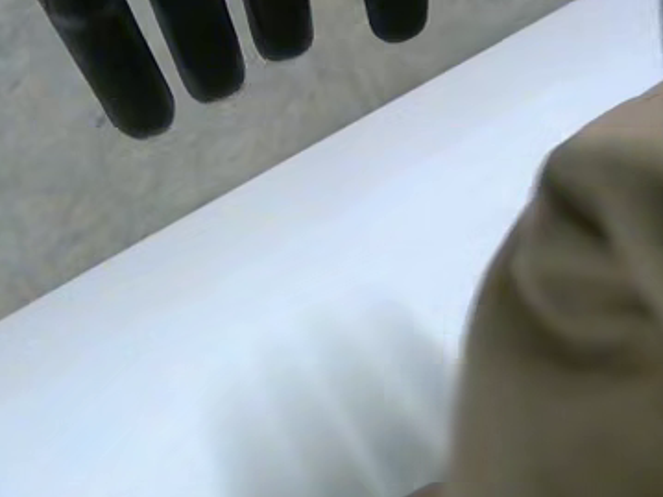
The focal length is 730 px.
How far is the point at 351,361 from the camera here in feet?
1.282

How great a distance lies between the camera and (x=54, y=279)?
60.5cm

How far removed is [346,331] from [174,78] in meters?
0.287

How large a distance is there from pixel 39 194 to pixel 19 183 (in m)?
0.017

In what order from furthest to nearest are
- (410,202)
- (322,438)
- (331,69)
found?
(331,69) > (410,202) > (322,438)

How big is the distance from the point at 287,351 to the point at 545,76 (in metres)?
0.295

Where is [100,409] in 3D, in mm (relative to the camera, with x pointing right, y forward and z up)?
(-136, 443, -95)

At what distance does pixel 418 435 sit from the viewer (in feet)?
1.112

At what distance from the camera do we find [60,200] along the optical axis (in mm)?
589

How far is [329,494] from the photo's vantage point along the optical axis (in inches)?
13.21

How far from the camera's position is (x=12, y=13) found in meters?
0.540

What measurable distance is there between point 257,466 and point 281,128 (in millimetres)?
334

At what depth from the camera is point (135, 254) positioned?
596 millimetres

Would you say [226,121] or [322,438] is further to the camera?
[226,121]

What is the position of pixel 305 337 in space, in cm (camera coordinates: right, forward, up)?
(-1.4, 42.2, -5.1)

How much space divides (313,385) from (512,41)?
39.1 centimetres

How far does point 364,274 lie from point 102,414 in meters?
0.175

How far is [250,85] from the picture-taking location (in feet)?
1.983

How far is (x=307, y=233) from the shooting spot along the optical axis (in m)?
0.503

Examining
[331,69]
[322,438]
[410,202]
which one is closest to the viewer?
[322,438]

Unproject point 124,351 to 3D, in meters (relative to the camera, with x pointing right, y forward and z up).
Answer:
(-0.133, 0.481, -0.067)

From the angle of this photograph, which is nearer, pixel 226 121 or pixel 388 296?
pixel 388 296

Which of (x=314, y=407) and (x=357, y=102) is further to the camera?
(x=357, y=102)
